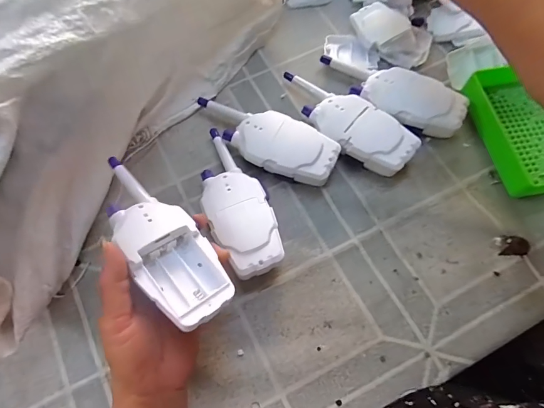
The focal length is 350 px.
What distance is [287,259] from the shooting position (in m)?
0.36

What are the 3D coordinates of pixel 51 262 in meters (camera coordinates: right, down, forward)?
(-0.191, 0.050, 0.289)

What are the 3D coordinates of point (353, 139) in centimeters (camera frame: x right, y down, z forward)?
(8.2, -6.6, 37.5)

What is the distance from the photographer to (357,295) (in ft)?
1.15

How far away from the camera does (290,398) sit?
0.31 meters

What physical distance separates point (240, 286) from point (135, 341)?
12.0 cm

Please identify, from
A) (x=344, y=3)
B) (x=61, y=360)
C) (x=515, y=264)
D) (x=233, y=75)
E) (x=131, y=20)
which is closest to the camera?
(x=131, y=20)

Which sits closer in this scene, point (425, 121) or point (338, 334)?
point (338, 334)

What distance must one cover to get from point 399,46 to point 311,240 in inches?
10.37

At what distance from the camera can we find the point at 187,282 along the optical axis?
267mm

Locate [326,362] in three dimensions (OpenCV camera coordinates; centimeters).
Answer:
(4.8, 14.3, 32.7)

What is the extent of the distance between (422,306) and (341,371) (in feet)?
0.32

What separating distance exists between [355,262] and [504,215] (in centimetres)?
16.2

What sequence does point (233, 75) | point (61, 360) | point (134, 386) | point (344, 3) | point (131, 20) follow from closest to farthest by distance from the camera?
point (134, 386)
point (131, 20)
point (61, 360)
point (233, 75)
point (344, 3)

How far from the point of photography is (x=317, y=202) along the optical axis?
384 mm

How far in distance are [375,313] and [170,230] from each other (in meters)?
0.21

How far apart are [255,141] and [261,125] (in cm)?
2.0

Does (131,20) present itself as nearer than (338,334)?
Yes

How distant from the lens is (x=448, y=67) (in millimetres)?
441

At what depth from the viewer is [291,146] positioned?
0.36m

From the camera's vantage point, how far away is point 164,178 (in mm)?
381

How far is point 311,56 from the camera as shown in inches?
17.58

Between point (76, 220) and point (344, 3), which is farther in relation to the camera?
point (344, 3)
